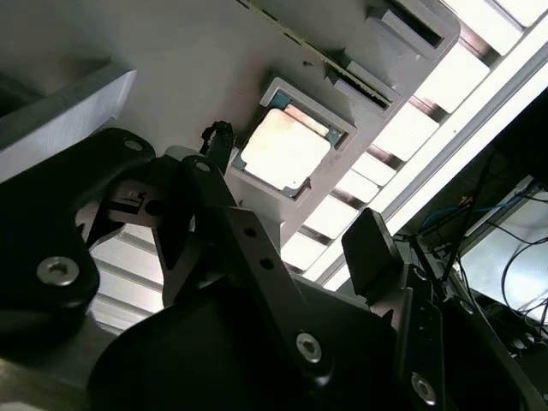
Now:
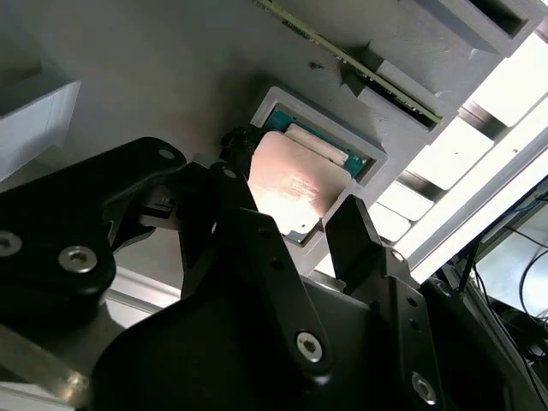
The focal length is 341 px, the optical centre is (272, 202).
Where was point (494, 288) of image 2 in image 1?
[477, 282]
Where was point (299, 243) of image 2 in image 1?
[291, 197]
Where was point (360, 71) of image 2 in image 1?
[335, 68]
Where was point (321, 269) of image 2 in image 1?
[309, 224]
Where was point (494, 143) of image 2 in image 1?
[439, 125]
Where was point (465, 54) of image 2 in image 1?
[413, 59]
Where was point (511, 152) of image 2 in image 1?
[452, 133]
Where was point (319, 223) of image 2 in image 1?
[307, 182]
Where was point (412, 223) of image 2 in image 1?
[380, 188]
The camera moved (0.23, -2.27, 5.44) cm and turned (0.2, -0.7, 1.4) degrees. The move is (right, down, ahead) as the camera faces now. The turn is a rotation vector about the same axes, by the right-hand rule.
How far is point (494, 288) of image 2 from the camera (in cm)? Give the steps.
In image 1: (477, 282)
Lens distortion: small
With the camera's turn undone = (477, 282) rotated by (-0.2, 0.7, -1.4) degrees = (485, 279)
Shift in x = 485 − 494 = -9 px, too small to triangulate
Depth ≈ 123.9 cm
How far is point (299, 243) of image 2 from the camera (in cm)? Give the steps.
In image 1: (291, 197)
Lens distortion: small
With the camera's turn undone = (291, 197) rotated by (-0.2, 0.7, -1.4) degrees = (295, 198)
Shift in y = 198 − 243 = -45 px
Pixels from centre = 198 − 202 = -4 px
Depth = (focal length × move down − pixels from centre × move ahead) / shift = (341 × (-2.27) − (-4) × 5.44) / (-45) = (-774.07 − (-21.76)) / (-45) = -752.31 / (-45) = 16.7 cm
